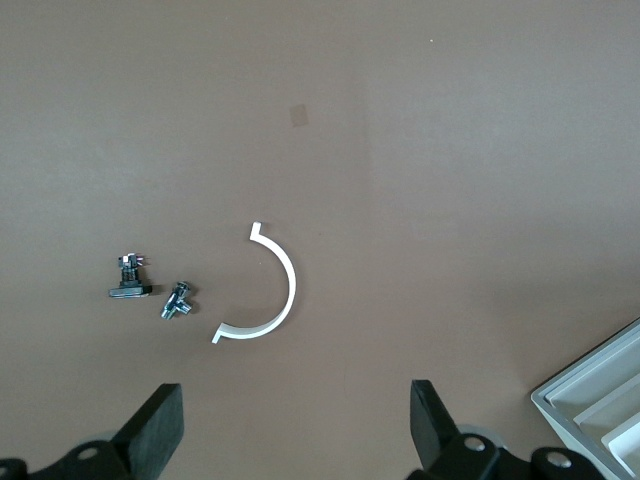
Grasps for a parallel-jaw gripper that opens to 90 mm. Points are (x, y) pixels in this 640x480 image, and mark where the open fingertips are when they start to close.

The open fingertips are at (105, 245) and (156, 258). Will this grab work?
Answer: No

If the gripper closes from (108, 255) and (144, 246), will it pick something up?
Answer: No

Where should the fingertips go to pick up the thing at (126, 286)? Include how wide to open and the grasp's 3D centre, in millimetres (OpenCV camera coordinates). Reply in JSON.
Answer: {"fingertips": [[113, 278], [149, 272]], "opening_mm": 57, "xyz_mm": [-291, 48, 586]}

